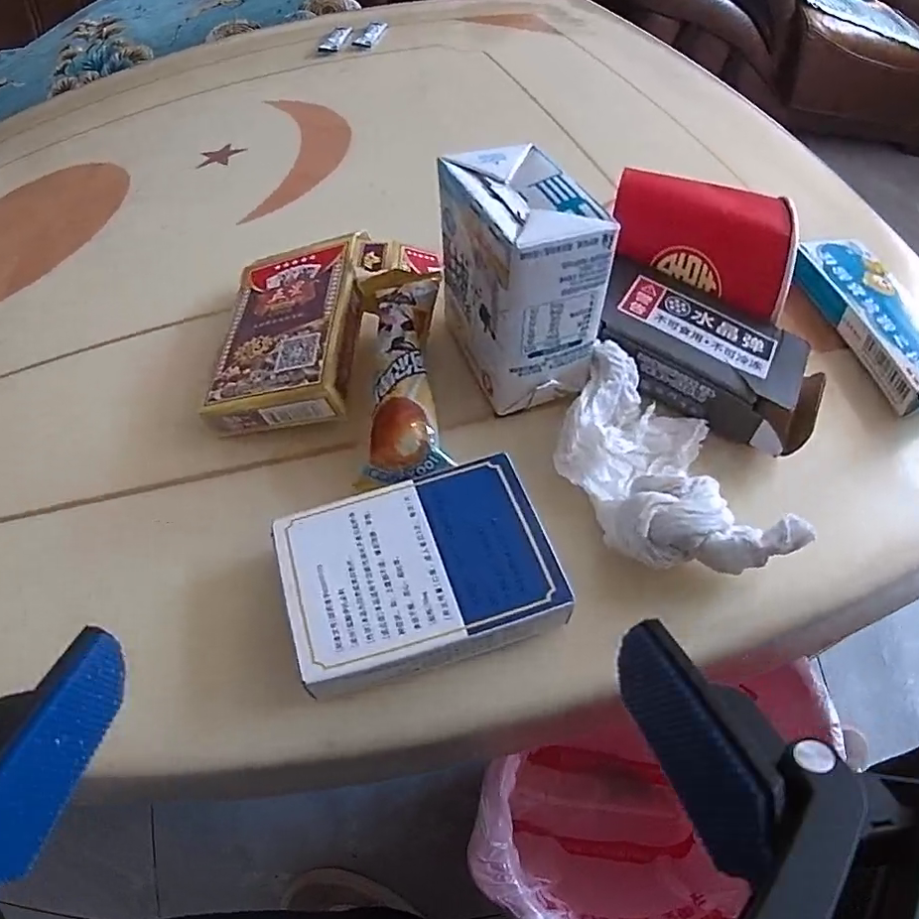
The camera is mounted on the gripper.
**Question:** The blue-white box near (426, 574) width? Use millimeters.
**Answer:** 84 mm

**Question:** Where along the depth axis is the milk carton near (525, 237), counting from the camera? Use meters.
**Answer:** 0.175 m

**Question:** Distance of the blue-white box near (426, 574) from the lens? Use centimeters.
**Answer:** 18.5 cm

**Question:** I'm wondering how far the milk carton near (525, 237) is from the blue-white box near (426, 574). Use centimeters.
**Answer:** 10.8 cm

